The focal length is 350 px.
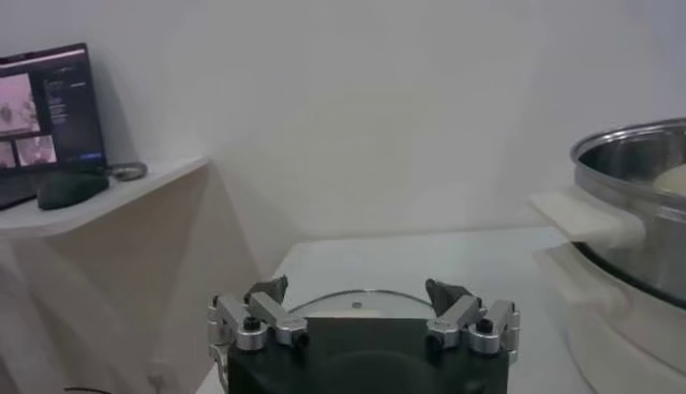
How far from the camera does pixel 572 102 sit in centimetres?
59.0

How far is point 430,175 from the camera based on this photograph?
671mm

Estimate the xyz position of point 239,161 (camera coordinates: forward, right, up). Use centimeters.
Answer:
(73.4, -21.9, 7.8)

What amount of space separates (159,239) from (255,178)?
1.006 ft

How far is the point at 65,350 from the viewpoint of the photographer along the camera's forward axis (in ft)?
3.362

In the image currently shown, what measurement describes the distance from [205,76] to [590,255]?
687 mm

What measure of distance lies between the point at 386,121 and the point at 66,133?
660 millimetres

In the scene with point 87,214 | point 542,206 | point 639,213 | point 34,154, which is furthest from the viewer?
point 34,154

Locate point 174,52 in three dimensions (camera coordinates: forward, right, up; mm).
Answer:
(687, -335, 286)

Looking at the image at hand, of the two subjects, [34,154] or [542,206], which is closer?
[542,206]

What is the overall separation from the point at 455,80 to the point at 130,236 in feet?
2.650

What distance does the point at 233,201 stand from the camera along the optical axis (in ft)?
2.518

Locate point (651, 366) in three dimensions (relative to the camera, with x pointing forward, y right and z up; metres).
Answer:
(0.260, 0.228, -0.125)

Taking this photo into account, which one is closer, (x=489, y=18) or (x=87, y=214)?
(x=87, y=214)

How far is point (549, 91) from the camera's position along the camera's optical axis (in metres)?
0.592

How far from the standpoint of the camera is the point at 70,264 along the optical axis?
3.006 ft

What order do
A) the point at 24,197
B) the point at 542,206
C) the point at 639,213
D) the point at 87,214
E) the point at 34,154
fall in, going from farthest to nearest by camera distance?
the point at 34,154, the point at 24,197, the point at 87,214, the point at 542,206, the point at 639,213

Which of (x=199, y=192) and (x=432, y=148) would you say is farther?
(x=199, y=192)

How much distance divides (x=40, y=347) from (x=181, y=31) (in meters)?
0.929

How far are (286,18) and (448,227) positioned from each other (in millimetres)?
495

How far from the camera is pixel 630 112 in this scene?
570 mm

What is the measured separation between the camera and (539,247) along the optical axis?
0.581m

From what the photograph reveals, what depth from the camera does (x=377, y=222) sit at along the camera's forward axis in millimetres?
720
